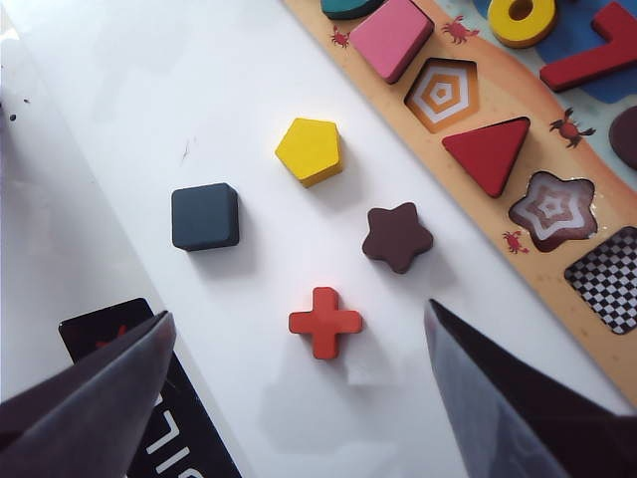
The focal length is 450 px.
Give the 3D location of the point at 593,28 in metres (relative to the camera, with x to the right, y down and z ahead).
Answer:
(0.115, -0.090, 0.194)

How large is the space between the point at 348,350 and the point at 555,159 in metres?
0.13

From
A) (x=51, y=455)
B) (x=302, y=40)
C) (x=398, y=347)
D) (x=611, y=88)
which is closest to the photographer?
(x=51, y=455)

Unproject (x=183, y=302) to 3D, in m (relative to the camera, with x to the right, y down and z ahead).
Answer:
(-0.081, 0.037, 0.261)

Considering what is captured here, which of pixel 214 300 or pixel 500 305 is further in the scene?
pixel 214 300

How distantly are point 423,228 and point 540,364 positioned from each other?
0.271 feet

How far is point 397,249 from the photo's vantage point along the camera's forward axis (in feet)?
0.72

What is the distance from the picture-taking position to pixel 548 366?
209mm

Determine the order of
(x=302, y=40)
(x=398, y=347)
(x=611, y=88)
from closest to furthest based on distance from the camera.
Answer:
(x=611, y=88), (x=398, y=347), (x=302, y=40)

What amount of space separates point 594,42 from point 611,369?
0.14 meters

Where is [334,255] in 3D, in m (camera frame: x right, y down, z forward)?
(0.006, 0.010, 0.248)

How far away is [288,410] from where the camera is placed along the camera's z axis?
0.24 meters

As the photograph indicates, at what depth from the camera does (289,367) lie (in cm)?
24.6

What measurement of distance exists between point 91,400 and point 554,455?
0.07 meters

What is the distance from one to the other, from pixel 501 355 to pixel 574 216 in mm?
140

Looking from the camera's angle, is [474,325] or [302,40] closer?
[474,325]

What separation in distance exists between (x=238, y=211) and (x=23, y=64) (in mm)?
201

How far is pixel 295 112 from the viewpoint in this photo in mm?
268

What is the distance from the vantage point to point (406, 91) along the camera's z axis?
232 mm

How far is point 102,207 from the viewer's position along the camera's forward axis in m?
0.28

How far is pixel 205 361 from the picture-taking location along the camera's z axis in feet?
0.84

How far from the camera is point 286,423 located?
0.792 feet

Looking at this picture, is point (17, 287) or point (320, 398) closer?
point (320, 398)
